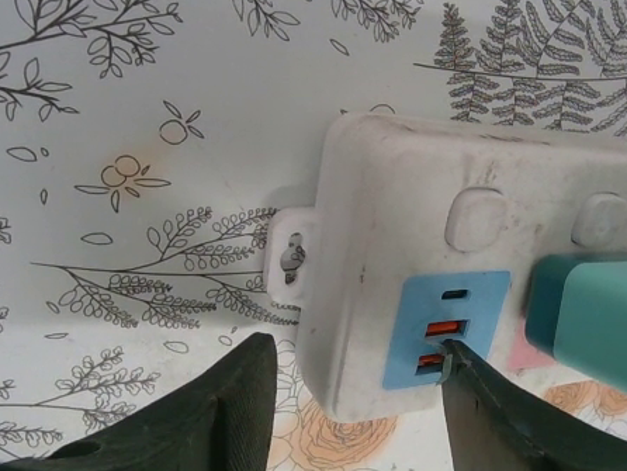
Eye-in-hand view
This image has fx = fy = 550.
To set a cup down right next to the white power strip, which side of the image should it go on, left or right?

Right.

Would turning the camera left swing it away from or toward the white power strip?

Away from.

